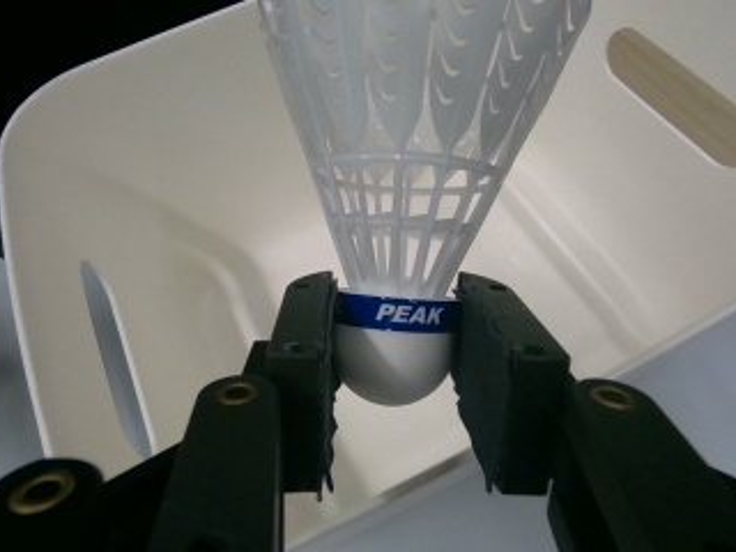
Depth reading at the surface at (x=40, y=318)?
13.7 centimeters
Please compute the straight-line distance between the white plastic shuttlecock @ (x=410, y=173) and the surface at (x=95, y=102).
16.4 centimeters
Can you tell how far the white plastic shuttlecock @ (x=410, y=173) is from the camera?
7.2 centimeters
What's the z-distance of the surface at (x=102, y=224) from the camera?
20.4 centimeters
Is it the surface at (x=175, y=279) or the surface at (x=362, y=261) that's closer to the camera?
the surface at (x=362, y=261)
The surface at (x=261, y=265) and the surface at (x=56, y=196): which is further from the camera?
the surface at (x=261, y=265)
Report the depth value at the surface at (x=95, y=102).
18.3 centimeters
